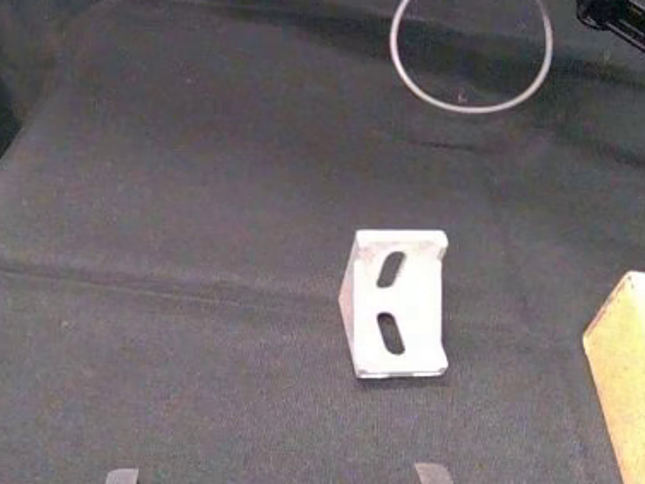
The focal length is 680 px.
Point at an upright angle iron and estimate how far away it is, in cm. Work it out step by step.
Pixel: (397, 305)
Endpoints: (393, 230), (393, 377)
Apparent size = 377 − 230 = 147 px
Actual size ≈ 5.6 cm
Distance from the camera = focal length × actual size ÷ apparent size = 680 × 5.6 ÷ 147 = 25.9 cm
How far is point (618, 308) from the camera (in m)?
0.255
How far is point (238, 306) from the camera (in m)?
0.278
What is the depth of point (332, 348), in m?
0.267
